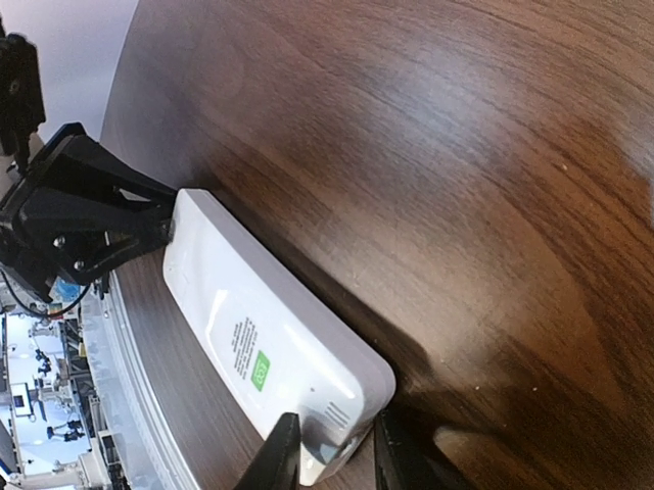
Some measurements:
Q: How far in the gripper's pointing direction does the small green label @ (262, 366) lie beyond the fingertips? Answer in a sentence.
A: The small green label @ (262, 366) lies ahead of the gripper tips, along the gripper axis, by 1.9 centimetres.
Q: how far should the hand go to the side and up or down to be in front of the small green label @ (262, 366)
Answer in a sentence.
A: Aiming the tool tip at the small green label @ (262, 366) without moving forward requires 2.5 centimetres left and 0.7 centimetres up.
